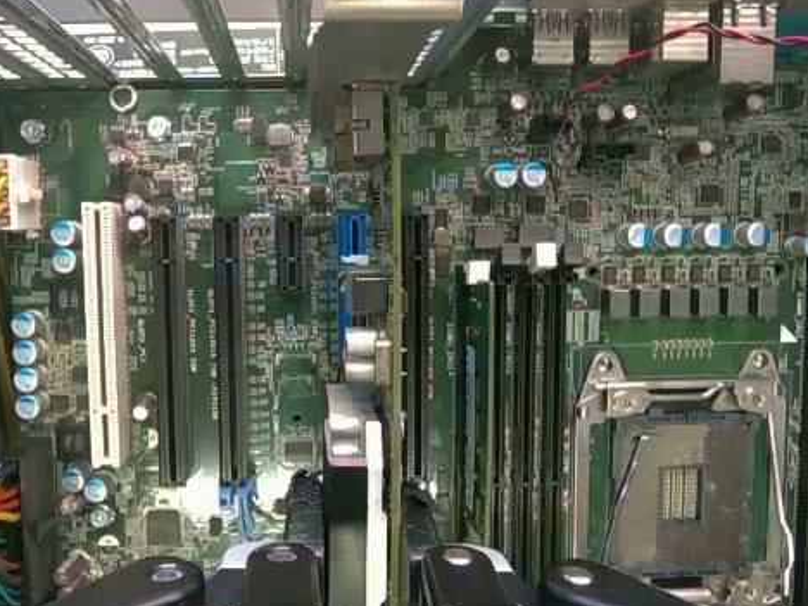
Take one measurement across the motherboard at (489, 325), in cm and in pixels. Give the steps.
Physical size ≈ 27.0 cm
Endpoints: (16, 315), (803, 333)
Apparent size = √((803 - 16)² + (333 - 315)²) = 787 px
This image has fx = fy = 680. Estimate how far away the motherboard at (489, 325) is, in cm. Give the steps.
Distance = focal length × physical size / apparent size = 680 × 27.0 / 787 = 23.3 cm
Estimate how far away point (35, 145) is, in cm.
22.4
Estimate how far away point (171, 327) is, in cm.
22.9
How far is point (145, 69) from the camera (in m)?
0.21
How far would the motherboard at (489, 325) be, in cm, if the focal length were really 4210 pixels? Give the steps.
Distance = focal length × physical size / apparent size = 4210 × 27.0 / 787 = 144.4 cm
